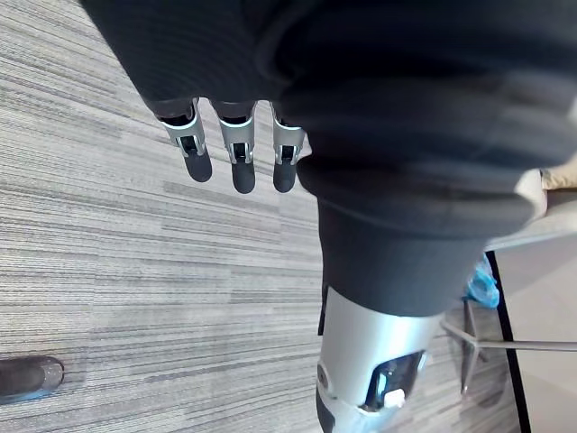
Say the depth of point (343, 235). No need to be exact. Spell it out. Three inches.
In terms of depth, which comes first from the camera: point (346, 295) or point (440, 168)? Point (440, 168).
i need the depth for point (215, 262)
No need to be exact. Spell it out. Twenty-seven inches.
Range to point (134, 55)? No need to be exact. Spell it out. Three inches.
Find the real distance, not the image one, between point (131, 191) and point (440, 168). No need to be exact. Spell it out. Twenty-seven inches.
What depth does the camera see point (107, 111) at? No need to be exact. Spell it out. Twenty-four inches.
